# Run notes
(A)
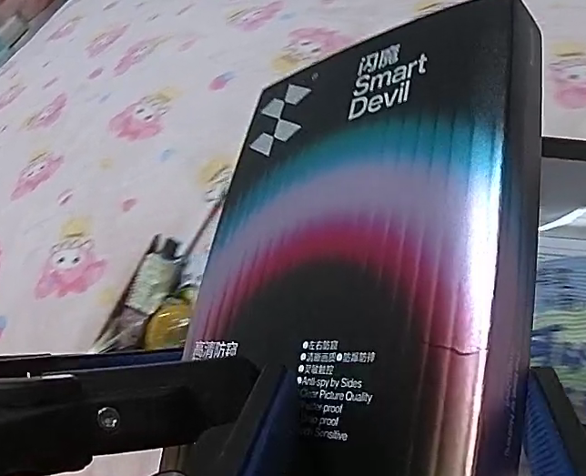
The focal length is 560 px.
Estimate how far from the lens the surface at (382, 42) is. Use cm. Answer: 14.9
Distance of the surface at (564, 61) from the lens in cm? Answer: 49.0
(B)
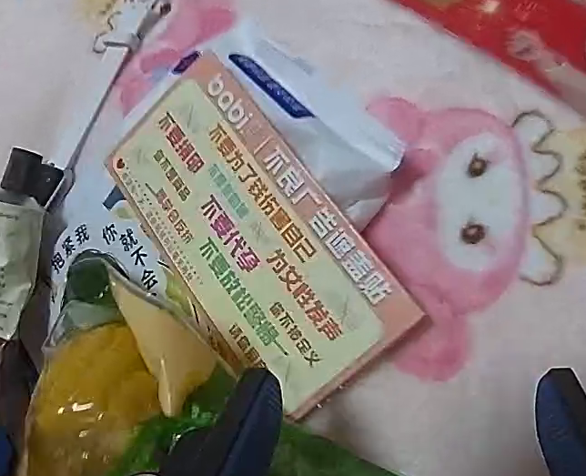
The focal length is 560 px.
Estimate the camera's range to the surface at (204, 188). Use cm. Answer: 17.0
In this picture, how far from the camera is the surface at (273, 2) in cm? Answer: 21.7
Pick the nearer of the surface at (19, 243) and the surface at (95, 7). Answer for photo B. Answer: surface at (19, 243)
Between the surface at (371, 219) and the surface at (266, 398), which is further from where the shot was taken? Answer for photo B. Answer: surface at (371, 219)
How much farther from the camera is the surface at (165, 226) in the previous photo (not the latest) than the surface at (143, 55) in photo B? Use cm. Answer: 30.8
